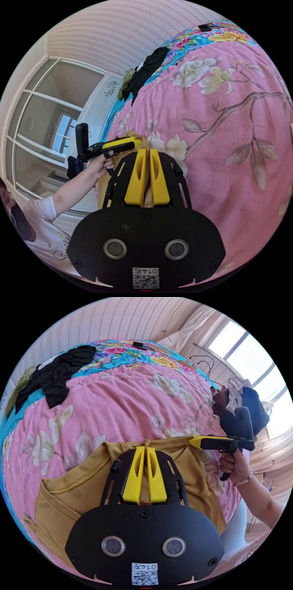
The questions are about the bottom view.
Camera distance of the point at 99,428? About 17 cm from the camera.
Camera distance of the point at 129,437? About 20 cm from the camera.
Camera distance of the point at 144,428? About 21 cm from the camera.
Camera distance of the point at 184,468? About 21 cm from the camera.
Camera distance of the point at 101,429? About 17 cm from the camera.
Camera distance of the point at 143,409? About 22 cm from the camera.
